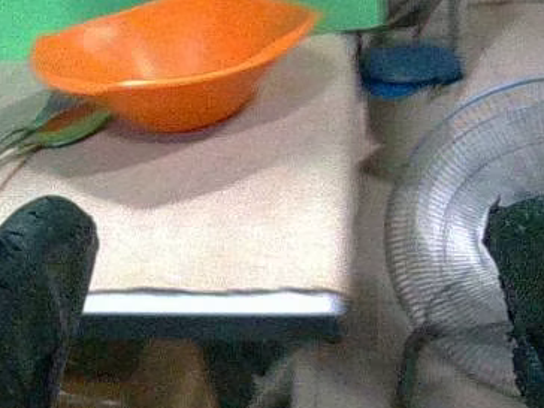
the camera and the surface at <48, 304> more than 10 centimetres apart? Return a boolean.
false
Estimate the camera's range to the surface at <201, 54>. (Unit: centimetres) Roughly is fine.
46 centimetres
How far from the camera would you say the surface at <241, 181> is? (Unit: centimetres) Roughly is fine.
34 centimetres
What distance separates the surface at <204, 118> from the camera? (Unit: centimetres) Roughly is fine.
38 centimetres
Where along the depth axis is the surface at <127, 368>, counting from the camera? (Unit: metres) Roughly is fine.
0.48 metres
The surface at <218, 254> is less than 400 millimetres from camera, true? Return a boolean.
true
